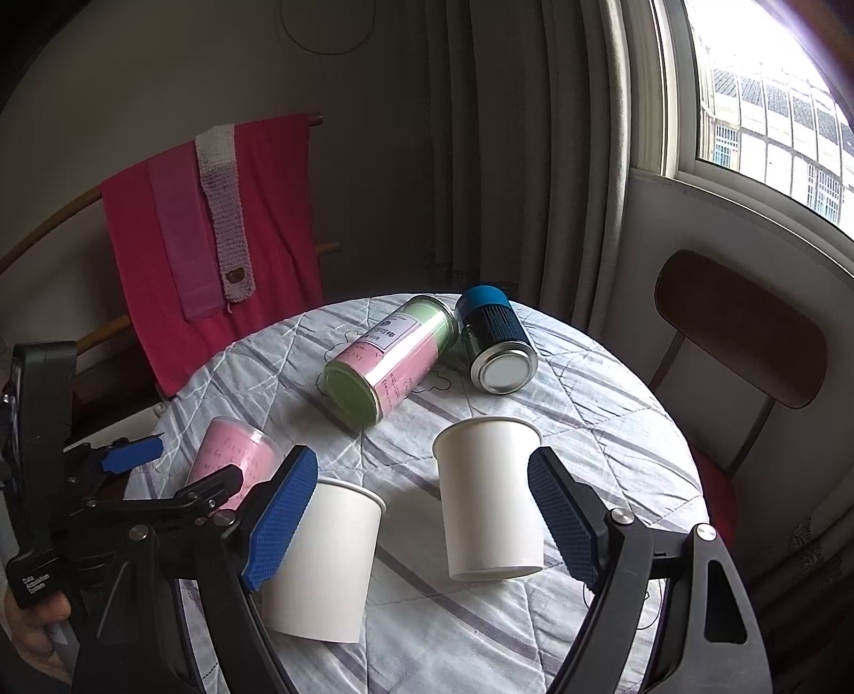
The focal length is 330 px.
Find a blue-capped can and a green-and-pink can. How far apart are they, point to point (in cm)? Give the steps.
Blue-capped can: pixel (502, 355), depth: about 27.5 cm
Green-and-pink can: pixel (387, 362), depth: about 26.3 cm
Difference across the image: about 9.7 cm
Depth difference = 27.5 - 26.3 = 1.2 cm
Distance = sqrt(difference across the image^2 + depth difference^2) = sqrt(9.7^2 + 1.2^2) = 9.8 cm
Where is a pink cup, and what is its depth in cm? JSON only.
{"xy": [229, 442], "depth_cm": 19.7}
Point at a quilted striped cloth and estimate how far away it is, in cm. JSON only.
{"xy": [434, 632], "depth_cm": 14.3}
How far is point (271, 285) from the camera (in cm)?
95.8
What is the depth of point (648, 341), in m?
0.69
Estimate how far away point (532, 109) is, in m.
0.60
